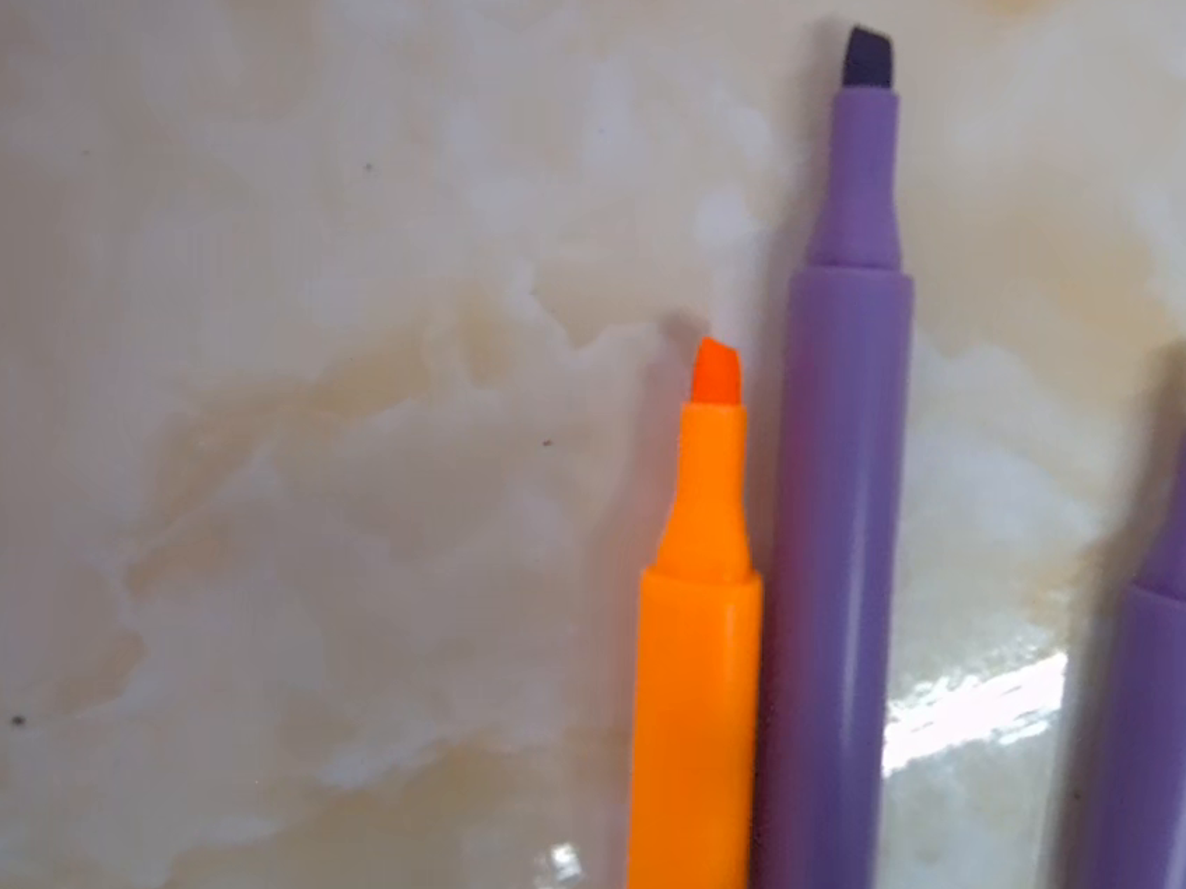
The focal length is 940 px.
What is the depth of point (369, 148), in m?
0.117
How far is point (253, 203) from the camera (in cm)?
11.7
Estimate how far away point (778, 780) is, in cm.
11.6
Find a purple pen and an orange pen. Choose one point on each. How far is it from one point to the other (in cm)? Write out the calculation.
Purple pen: at (851, 291), depth: about 10.8 cm
Orange pen: at (701, 589), depth: about 11.0 cm
Gap across the image: about 3.7 cm
Depth gap = 11.0 - 10.8 = 0.2 cm
Total distance = sqrt(gap across the image^2 + depth gap^2) = sqrt(3.7^2 + 0.2^2) = 3.7 cm
